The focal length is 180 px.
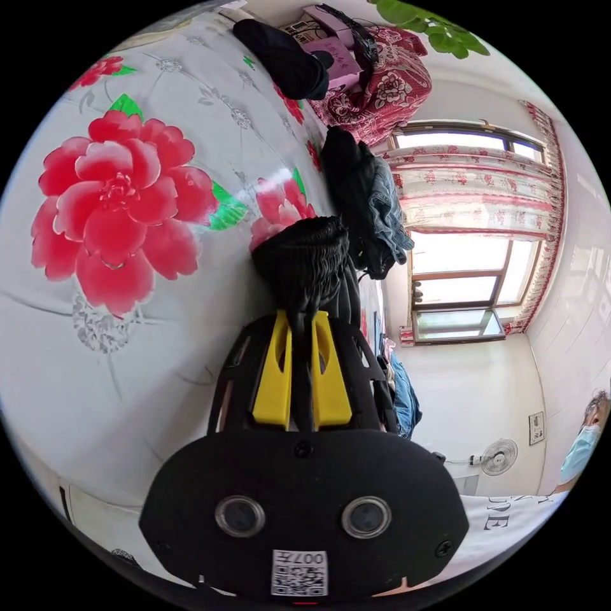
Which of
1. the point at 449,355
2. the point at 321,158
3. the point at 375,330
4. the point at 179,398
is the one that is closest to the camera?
the point at 179,398

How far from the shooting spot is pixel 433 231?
1567 millimetres

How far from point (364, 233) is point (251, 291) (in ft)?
1.303

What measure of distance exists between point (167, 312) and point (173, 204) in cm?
7.1

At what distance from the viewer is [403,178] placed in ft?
4.101

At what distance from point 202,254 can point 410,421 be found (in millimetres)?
1429

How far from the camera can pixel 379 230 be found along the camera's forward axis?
427 mm

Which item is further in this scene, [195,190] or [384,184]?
[384,184]

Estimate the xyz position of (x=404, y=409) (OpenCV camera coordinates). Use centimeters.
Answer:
(67.1, 68.2, 100.8)

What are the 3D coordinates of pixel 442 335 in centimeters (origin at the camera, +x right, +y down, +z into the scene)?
(220.3, 40.6, 240.7)

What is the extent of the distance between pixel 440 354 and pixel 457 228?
1.824 meters

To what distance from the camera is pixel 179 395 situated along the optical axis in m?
0.085

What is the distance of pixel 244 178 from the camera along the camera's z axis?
0.474 ft

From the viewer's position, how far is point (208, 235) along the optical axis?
11.5cm

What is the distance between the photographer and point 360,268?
55.6 centimetres

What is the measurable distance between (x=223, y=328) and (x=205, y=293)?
29 millimetres

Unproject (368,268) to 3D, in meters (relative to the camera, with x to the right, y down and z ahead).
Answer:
(0.195, -0.133, 0.542)

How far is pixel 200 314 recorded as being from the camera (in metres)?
0.108

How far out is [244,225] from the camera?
5.84 inches

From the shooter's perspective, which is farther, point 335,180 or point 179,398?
point 335,180

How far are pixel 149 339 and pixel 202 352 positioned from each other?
0.037 metres

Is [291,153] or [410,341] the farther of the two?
[410,341]

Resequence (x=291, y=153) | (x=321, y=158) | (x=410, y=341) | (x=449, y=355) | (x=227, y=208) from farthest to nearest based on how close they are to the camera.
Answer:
1. (x=410, y=341)
2. (x=449, y=355)
3. (x=321, y=158)
4. (x=291, y=153)
5. (x=227, y=208)
